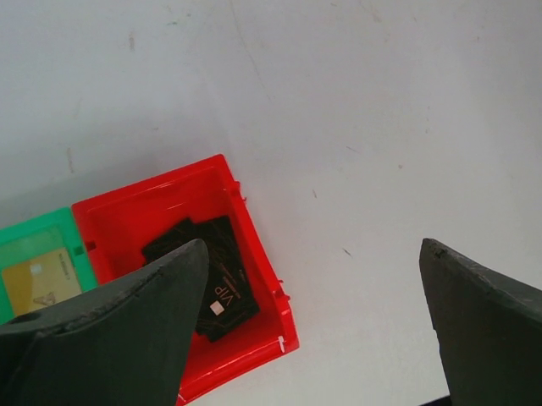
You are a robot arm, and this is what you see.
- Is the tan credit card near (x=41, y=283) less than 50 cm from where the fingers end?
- yes
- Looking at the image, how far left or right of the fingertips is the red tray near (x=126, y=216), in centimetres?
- 16.1 cm left
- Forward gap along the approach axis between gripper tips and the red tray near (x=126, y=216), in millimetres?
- ~109 mm
